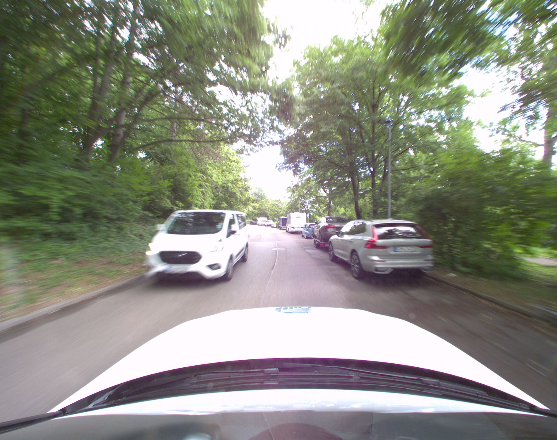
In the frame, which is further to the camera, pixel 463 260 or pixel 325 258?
pixel 325 258

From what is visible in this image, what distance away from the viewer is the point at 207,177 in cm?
1893

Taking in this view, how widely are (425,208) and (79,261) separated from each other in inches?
397

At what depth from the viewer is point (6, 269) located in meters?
4.92

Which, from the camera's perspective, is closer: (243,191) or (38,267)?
(38,267)

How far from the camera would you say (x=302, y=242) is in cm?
1746

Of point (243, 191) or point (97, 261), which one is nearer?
point (97, 261)

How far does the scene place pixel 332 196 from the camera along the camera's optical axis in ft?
63.3

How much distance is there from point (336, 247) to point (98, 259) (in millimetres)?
7498

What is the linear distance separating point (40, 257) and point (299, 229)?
2582 cm

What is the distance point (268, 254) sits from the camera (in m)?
10.8

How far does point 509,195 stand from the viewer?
5437 mm

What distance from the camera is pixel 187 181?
15.5m

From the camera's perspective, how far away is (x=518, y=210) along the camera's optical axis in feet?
16.1

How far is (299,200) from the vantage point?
120ft

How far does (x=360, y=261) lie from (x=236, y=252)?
3.73 m

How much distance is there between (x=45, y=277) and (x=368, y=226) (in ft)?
24.5

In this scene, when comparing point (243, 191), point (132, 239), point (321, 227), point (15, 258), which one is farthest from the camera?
point (243, 191)

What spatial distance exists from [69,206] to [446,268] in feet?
36.0

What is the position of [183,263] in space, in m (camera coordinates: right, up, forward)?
(-2.40, -1.09, 5.81)

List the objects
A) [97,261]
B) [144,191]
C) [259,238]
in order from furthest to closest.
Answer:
[259,238]
[144,191]
[97,261]

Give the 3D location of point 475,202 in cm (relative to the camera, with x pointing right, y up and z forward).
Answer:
(513, 46, 551)

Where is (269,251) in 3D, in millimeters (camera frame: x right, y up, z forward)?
(-433, -1660, 11894)
